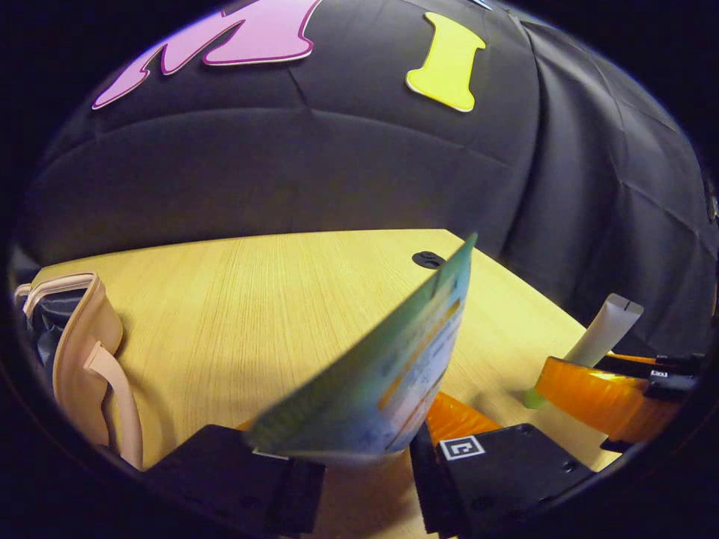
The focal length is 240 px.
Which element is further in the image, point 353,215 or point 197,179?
point 353,215

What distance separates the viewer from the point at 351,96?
0.846ft

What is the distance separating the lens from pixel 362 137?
0.310 metres

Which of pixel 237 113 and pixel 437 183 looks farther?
pixel 437 183

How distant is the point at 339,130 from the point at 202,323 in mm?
330

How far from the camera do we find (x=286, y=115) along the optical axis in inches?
10.04

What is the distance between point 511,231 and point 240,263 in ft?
2.049

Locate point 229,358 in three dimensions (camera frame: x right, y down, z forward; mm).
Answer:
(-114, 87, 173)

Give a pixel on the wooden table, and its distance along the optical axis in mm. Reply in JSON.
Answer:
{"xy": [251, 300], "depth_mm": 245}

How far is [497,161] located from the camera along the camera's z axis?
0.405 meters

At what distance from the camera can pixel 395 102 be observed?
0.915 ft

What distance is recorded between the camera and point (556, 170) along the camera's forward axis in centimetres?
38.2

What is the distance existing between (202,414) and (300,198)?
1.093 ft

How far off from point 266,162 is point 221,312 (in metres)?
0.238

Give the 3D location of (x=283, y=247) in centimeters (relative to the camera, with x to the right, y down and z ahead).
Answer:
(-11.9, -3.9, 36.0)

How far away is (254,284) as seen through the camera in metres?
0.272

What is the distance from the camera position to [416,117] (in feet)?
1.001

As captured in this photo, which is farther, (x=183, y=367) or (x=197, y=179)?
(x=197, y=179)

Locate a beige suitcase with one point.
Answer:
(79,351)
